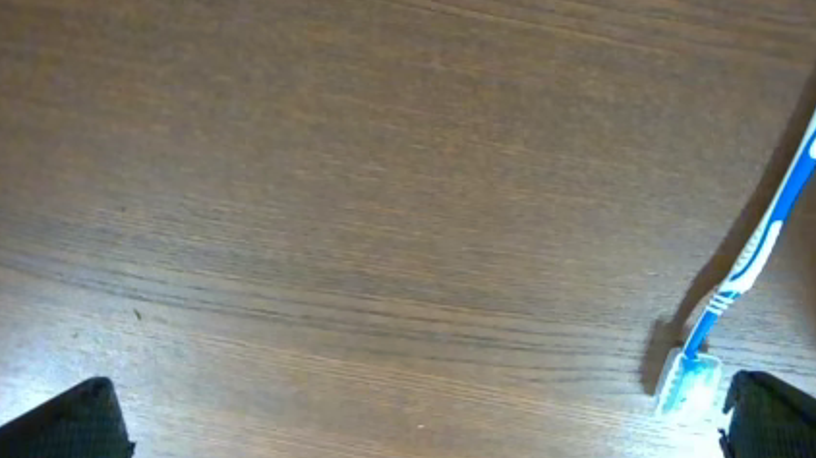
**Find the distance between the blue toothbrush at (691, 375) and the camera.
(A) 123.8 centimeters (B) 14.8 centimeters (C) 30.1 centimeters (D) 61.0 centimeters**
(C)

**Give me the side offset to the blue toothbrush at (691, 375), measured from the fingertips.
(A) right 12.4 centimeters (B) left 12.4 centimeters**
(A)

